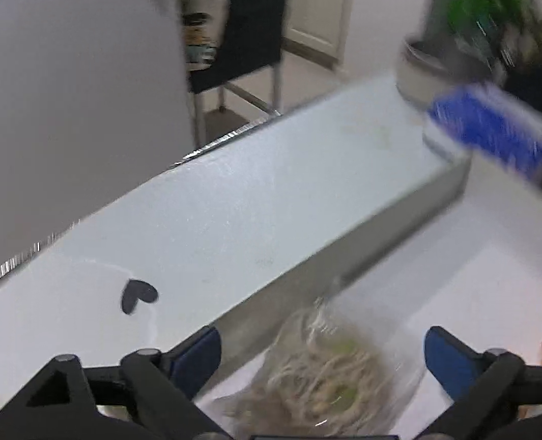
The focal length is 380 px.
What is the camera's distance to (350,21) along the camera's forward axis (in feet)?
5.485

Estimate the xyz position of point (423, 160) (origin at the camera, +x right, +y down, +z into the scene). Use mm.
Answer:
(143, -59, 339)

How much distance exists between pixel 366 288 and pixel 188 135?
95.6 centimetres

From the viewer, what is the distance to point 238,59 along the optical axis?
1114 millimetres

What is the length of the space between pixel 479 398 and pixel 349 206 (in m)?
0.236

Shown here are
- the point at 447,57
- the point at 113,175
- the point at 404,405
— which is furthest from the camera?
the point at 113,175

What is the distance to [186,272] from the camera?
256 millimetres

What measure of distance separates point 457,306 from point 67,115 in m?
0.879

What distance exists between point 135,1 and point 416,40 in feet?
2.133

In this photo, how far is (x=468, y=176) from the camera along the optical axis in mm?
291

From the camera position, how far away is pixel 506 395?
0.068 meters

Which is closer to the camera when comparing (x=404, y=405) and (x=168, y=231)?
(x=404, y=405)

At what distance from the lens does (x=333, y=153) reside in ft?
1.120

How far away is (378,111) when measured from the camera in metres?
0.392

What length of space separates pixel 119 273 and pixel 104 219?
0.186 ft

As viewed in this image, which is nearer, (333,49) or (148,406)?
(148,406)

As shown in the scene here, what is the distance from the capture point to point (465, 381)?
0.097m

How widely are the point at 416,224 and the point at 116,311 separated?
224 mm

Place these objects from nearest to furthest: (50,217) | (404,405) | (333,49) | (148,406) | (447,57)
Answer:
(148,406) < (404,405) < (447,57) < (50,217) < (333,49)

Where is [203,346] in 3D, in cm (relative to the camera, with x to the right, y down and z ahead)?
(-2.3, 4.1, 11.8)

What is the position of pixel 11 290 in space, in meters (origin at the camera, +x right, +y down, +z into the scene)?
(-0.205, 0.050, 0.242)

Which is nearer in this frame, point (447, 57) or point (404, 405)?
point (404, 405)

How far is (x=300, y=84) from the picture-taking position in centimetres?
190.0
